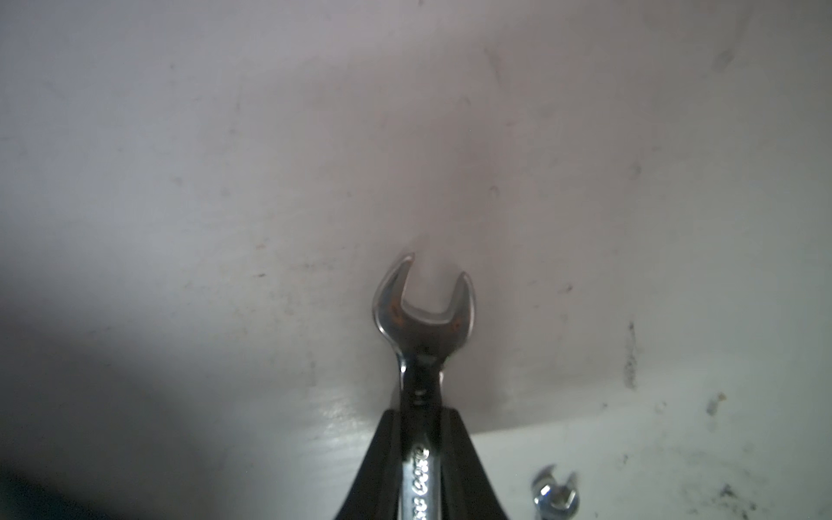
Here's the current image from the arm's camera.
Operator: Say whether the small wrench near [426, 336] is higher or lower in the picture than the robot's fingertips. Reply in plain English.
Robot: In the picture, the small wrench near [426, 336] appears higher than the robot's fingertips.
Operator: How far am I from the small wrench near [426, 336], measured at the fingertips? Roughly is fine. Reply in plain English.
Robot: The gap between the jaw tips and the small wrench near [426, 336] is about 3 centimeters.
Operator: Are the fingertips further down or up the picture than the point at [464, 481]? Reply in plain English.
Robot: In the picture, the fingertips appear further up.
